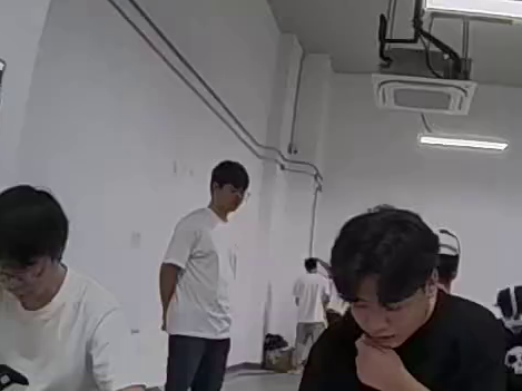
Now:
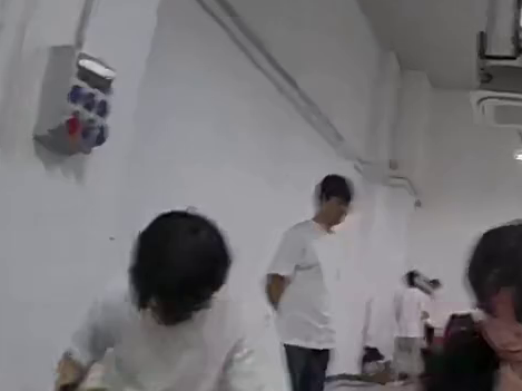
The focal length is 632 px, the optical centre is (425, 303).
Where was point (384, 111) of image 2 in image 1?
[284, 96]
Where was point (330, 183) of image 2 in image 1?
[224, 170]
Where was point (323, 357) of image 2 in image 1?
[222, 346]
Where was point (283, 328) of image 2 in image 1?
[174, 318]
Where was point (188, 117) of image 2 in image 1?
[83, 105]
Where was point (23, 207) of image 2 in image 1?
out of view
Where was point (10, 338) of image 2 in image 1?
out of view
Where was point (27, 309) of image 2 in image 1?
out of view
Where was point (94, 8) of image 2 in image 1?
out of view
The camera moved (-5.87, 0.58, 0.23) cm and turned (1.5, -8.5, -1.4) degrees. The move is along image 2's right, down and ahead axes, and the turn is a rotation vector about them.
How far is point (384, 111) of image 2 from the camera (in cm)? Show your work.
Match in image 1: (284, 96)
Lens distortion: too large to triangulate
Depth ≈ 959.8 cm
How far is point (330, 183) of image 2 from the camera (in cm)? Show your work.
Match in image 1: (224, 170)
Lens distortion: too large to triangulate
Depth ≈ 338.4 cm
